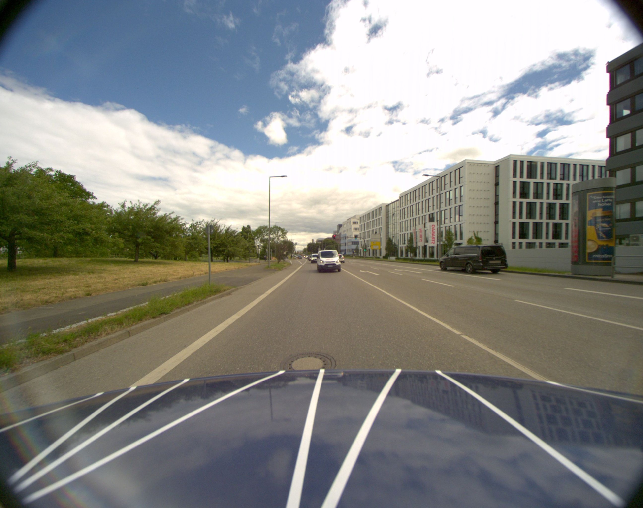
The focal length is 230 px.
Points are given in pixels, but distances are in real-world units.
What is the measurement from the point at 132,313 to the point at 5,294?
6391 mm

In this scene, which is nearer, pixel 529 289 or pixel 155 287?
pixel 529 289

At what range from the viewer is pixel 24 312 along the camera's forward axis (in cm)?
651

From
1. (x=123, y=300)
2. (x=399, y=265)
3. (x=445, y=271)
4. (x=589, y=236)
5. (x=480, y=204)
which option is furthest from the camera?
(x=480, y=204)

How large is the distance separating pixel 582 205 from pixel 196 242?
103 feet

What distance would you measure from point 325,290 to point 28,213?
13.3 meters

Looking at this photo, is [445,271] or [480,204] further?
[480,204]

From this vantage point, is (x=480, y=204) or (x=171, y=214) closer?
(x=171, y=214)

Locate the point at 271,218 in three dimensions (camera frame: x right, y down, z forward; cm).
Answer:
(-568, -418, 2489)

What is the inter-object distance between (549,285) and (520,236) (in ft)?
126

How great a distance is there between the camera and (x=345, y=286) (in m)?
11.5

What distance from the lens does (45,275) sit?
36.3 feet

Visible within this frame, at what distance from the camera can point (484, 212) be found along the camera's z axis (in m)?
41.2

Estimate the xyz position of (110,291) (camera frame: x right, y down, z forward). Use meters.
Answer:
(-8.97, 1.47, 9.54)

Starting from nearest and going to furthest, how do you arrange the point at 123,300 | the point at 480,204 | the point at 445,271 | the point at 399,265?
the point at 123,300
the point at 445,271
the point at 399,265
the point at 480,204

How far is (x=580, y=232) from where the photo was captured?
1154 centimetres

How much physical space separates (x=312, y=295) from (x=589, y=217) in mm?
14281

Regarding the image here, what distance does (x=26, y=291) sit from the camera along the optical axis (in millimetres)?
8370

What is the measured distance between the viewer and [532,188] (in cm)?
3923

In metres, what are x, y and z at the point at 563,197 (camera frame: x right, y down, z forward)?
(42.96, -10.55, 40.27)

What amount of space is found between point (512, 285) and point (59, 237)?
20.3m

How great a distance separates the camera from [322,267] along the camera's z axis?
19376 mm

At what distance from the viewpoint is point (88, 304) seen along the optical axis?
25.2 feet
